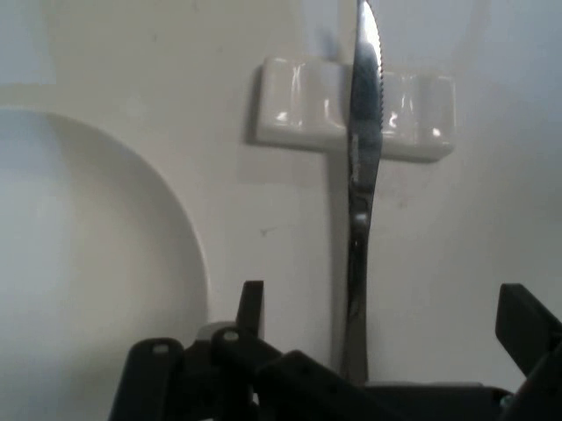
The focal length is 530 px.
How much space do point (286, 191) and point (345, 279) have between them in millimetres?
53

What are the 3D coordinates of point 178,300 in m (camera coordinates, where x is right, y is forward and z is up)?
(-0.047, 0.241, -0.041)

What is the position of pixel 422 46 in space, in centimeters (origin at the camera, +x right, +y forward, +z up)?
(7.7, 29.3, 9.0)

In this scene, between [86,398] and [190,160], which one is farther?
[190,160]

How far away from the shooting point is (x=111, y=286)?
244 millimetres

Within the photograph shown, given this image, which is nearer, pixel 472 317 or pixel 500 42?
pixel 472 317

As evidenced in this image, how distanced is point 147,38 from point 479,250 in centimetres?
20.4

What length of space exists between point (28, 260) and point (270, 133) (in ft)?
0.414

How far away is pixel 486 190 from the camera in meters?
0.284

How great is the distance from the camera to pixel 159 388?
0.347 feet

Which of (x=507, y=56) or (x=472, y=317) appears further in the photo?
(x=507, y=56)

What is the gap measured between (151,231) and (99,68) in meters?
0.090

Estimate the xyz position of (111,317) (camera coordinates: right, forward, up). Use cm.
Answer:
(-7.7, 24.2, -4.9)

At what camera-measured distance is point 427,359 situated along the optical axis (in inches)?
10.43

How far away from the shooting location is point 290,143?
0.269 metres

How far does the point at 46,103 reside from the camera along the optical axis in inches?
10.33

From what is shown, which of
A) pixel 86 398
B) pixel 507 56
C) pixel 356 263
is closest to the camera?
pixel 86 398

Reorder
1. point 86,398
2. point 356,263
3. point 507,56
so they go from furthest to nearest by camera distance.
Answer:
point 507,56 → point 356,263 → point 86,398

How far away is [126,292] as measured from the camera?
0.244 meters

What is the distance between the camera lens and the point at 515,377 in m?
0.268

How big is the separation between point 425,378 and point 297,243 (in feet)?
0.298

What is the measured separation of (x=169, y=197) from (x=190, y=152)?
3.7 cm

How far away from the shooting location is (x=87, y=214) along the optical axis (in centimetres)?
24.8
